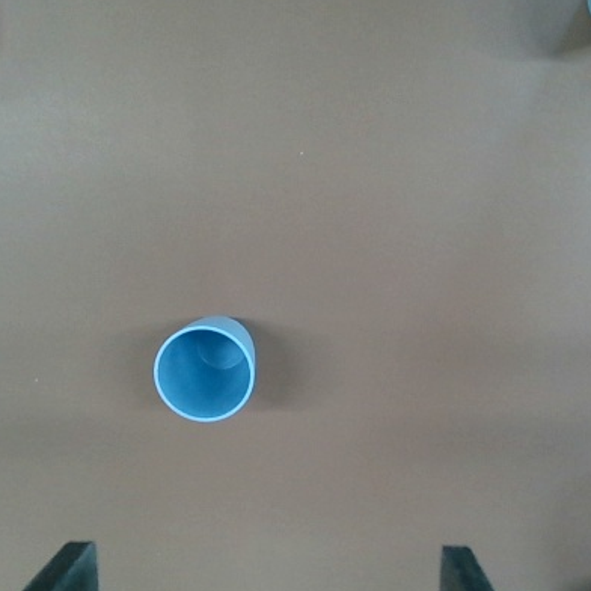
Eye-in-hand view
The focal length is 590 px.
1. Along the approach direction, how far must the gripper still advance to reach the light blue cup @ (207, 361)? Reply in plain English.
Along where the gripper points, the separation between its tips and the light blue cup @ (207, 361) is 40.3 cm.
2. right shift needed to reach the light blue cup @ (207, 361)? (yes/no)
No.
